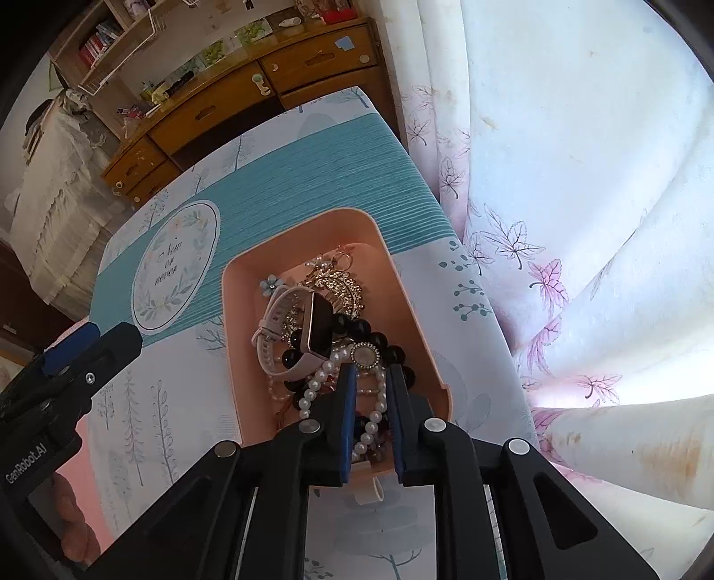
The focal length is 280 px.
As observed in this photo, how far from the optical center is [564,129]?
141 mm

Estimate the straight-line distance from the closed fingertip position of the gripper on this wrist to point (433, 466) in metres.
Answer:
0.07

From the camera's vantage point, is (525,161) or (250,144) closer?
(525,161)

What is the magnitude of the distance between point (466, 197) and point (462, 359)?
1.456 ft

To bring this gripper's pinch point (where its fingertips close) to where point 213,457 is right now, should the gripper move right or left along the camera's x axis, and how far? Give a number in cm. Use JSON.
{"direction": "left", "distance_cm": 4.5}

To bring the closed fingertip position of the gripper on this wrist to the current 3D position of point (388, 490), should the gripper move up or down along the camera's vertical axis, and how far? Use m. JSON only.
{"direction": "down", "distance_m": 0.092}

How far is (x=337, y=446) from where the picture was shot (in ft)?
0.24

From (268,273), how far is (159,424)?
0.22 m

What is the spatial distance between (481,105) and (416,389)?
0.26 m

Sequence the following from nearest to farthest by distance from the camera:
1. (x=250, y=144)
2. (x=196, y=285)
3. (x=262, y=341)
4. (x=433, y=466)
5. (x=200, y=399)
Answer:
(x=433, y=466) → (x=262, y=341) → (x=200, y=399) → (x=196, y=285) → (x=250, y=144)

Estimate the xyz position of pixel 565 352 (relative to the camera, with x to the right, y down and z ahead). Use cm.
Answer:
(18.3, 4.2, 20.2)

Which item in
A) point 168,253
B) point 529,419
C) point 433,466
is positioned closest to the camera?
point 433,466

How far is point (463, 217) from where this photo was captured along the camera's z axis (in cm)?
55.2

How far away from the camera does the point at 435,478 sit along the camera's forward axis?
0.209 ft

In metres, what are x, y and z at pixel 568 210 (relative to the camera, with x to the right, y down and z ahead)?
(0.200, -0.097, 0.206)

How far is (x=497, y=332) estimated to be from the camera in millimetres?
180

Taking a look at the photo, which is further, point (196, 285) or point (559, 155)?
point (196, 285)

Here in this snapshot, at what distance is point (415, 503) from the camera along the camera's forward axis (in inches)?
5.96

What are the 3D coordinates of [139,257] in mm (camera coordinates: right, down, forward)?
(-390, -84, 338)

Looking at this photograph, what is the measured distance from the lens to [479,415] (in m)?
0.16

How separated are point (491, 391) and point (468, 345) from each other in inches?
1.44

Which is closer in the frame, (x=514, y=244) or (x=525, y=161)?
(x=525, y=161)

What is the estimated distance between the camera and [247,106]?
66.1 cm

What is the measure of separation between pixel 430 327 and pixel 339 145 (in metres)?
0.25

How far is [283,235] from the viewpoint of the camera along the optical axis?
19.9 cm

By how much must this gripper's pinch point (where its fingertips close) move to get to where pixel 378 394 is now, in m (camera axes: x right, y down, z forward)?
(0.005, 0.020, 0.041)

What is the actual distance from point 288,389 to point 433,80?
1.532 feet
